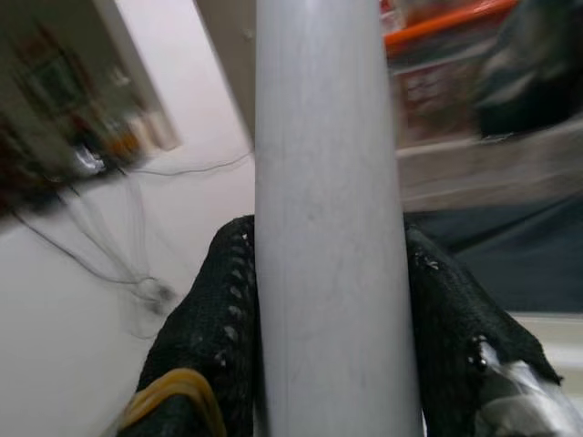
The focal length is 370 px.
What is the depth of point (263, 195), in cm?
7.7
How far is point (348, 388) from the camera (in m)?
0.064
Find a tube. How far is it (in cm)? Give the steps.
Pixel: (327, 228)
Edge pixels: (255, 225), (402, 212)
Apparent size = √((402 - 255)² + (225 - 212)²) = 148 px
Real size ≈ 3.0 cm
Depth = focal length · real size / apparent size = 370 · 3.0 / 148 = 7.5 cm
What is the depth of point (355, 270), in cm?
6.7
